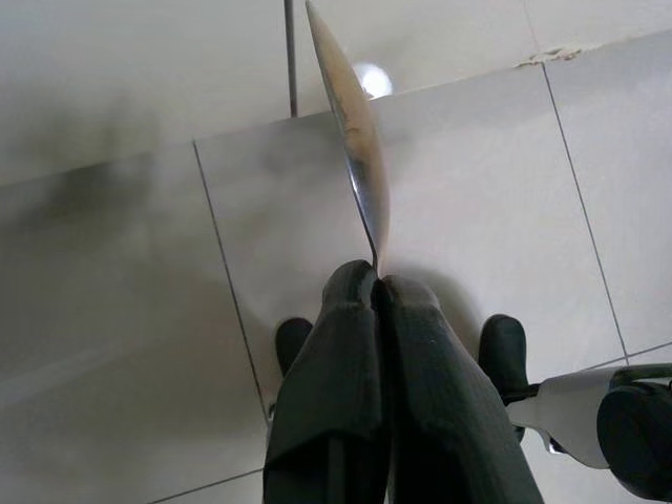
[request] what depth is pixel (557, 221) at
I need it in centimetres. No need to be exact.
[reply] 70
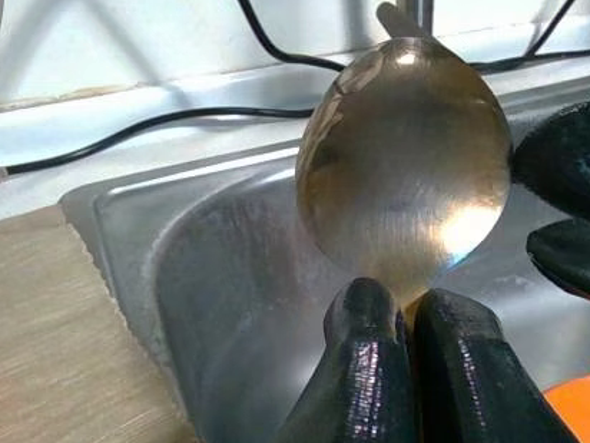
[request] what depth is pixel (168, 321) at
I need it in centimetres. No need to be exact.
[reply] 28
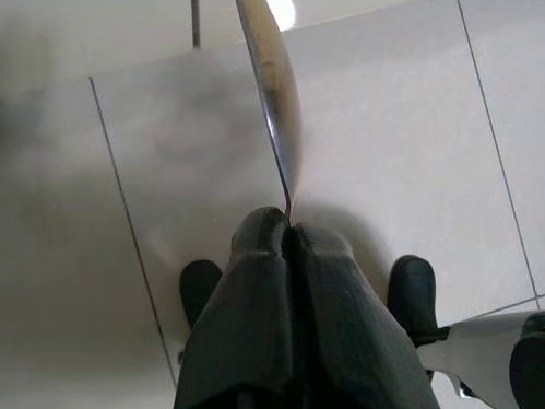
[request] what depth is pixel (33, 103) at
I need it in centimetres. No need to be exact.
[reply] 61
